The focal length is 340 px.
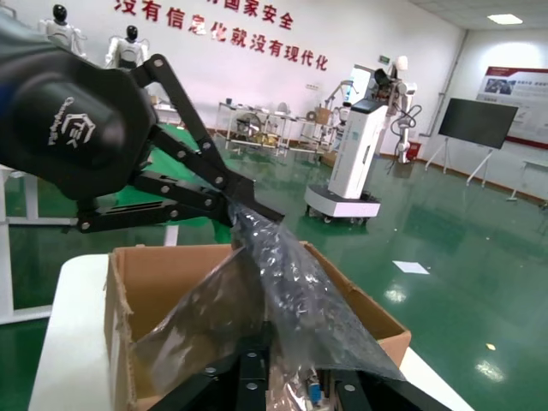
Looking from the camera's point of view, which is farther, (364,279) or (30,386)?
(364,279)

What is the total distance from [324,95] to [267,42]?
1559 mm

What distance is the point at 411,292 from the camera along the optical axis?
2.27m

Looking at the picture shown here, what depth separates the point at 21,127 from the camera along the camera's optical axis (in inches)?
6.62

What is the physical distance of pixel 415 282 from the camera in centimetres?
241.6

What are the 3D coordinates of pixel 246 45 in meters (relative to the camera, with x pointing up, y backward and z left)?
(2.927, -6.034, 0.535)

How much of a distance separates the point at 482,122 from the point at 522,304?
4.80m

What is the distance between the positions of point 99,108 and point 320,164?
5.55 metres

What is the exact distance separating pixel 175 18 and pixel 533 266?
19.663ft

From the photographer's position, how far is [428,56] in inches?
281.58

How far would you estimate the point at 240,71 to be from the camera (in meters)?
6.14

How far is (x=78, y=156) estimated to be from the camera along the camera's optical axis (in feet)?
0.60

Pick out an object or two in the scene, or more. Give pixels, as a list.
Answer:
- blue port (314, 392)

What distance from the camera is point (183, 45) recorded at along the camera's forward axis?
566.7 centimetres

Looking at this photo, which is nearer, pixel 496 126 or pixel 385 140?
pixel 496 126

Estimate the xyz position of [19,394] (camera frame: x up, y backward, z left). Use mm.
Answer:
(-603, -1073, 829)

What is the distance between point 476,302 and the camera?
7.592 ft

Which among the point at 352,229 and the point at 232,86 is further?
the point at 232,86
